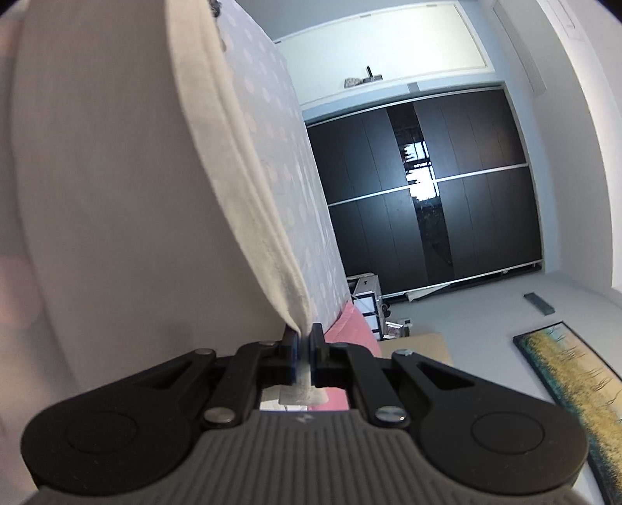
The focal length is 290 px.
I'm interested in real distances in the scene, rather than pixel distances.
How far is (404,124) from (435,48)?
33.90 inches

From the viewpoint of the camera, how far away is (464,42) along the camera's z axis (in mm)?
1796

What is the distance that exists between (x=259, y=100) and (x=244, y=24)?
0.451 m

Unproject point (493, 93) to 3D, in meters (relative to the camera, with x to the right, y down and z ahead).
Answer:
(1.749, -1.549, 1.931)

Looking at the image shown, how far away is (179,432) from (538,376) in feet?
5.540

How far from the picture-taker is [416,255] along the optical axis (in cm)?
248.2

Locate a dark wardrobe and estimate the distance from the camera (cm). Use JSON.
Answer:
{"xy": [427, 194], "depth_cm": 233.4}

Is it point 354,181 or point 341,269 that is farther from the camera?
point 354,181

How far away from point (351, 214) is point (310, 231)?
4.575ft

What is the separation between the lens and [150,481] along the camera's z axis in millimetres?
33

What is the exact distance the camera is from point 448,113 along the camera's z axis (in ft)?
6.905

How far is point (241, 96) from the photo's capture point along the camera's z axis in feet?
2.619

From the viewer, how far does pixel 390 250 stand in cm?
252.5

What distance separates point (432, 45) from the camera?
189.9 cm

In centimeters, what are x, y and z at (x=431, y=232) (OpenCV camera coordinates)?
(112.0, -25.9, 240.2)

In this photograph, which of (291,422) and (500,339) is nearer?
(291,422)

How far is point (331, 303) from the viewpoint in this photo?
129.9 cm
